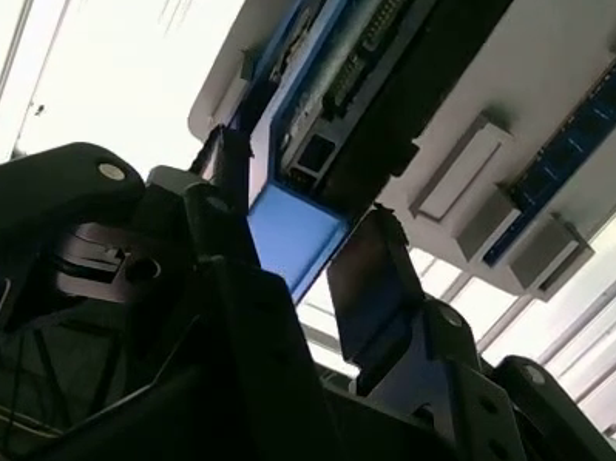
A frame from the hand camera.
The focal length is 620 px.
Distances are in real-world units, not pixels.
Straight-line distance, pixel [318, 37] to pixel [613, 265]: 263 millimetres.
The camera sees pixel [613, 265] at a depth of 347 millimetres.
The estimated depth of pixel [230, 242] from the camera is 104 millimetres.
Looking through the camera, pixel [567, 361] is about 381 millimetres away.
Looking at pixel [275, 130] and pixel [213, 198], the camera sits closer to pixel [213, 198].
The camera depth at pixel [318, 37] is 152 millimetres.
